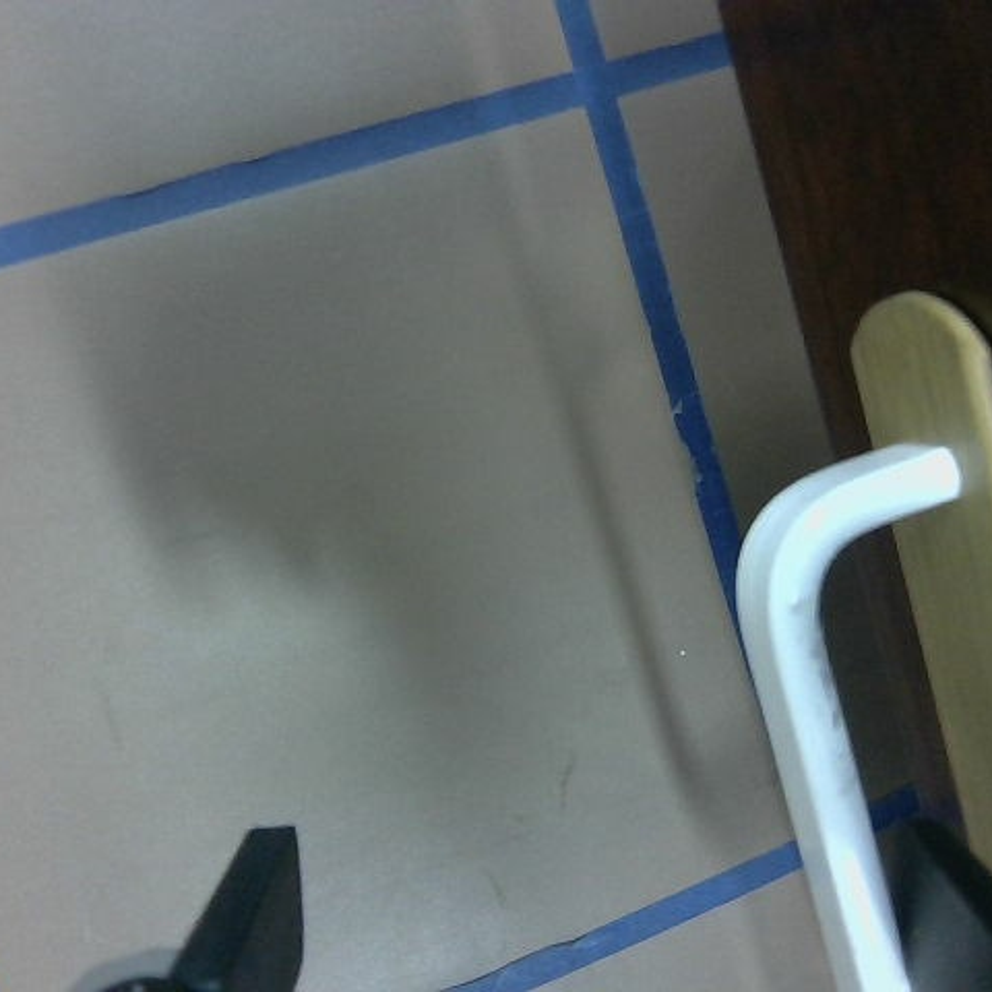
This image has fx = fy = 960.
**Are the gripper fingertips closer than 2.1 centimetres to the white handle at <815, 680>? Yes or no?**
no

